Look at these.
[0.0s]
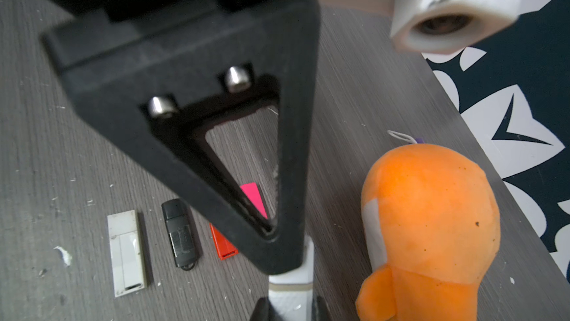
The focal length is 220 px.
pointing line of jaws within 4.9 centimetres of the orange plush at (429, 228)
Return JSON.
{"value": false}
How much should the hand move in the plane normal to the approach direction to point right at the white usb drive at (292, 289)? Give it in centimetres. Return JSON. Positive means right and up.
{"right_cm": 0.0, "up_cm": 1.2}
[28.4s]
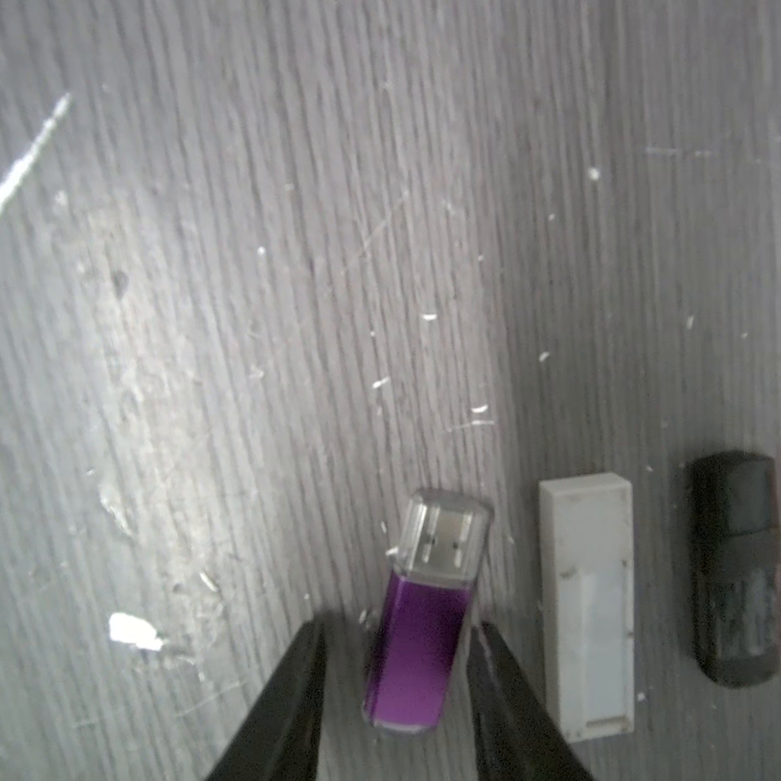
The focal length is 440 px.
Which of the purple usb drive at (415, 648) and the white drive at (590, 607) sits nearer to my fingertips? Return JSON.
{"value": "purple usb drive"}
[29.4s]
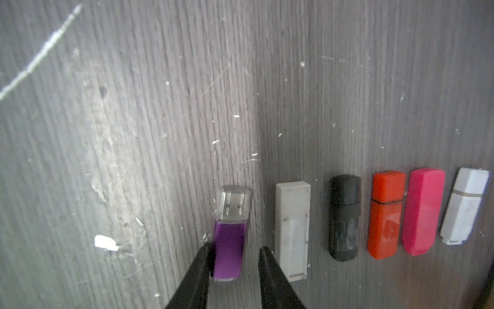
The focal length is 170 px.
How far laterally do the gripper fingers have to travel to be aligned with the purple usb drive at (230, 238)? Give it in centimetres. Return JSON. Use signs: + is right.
{"right_cm": -0.5}
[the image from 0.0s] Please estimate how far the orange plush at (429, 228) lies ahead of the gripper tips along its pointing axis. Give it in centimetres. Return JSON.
{"value_cm": 6.8}
